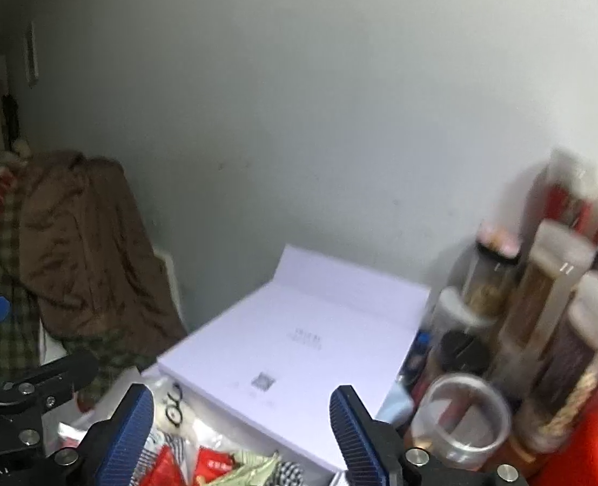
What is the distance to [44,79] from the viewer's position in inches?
44.78

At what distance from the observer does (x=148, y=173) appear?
784 millimetres

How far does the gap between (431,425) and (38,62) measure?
2053mm

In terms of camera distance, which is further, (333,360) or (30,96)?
(30,96)

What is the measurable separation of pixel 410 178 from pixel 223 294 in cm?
50.6

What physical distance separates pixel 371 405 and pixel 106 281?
2.214 feet

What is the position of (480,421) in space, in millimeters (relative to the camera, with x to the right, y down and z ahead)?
(168, 144, 231)

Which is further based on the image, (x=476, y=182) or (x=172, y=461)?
(x=476, y=182)

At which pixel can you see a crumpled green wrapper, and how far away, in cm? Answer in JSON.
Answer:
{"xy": [249, 478], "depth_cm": 21.5}

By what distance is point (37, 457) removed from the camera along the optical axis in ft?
0.20

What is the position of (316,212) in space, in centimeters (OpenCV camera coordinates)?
(2.8, -4.8, 52.2)

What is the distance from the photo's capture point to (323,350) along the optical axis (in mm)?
352

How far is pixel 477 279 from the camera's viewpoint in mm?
343

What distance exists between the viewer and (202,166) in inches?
25.61

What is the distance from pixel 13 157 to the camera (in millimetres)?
1472

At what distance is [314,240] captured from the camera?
0.54 m

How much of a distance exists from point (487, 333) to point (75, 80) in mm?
1359

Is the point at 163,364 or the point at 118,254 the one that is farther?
the point at 118,254
